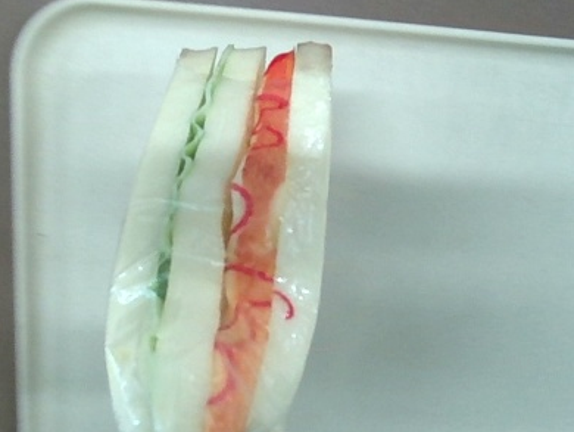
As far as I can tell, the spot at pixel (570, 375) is 28.4 centimeters from the camera.
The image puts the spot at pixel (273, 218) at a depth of 12.7 centimeters.
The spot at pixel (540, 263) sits 27.0 centimeters from the camera.
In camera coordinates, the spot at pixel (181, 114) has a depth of 14.0 centimeters.
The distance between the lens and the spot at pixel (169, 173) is 13.0 centimeters.
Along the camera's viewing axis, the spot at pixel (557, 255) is 27.0 centimeters out.
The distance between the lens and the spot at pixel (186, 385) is 11.1 centimeters.
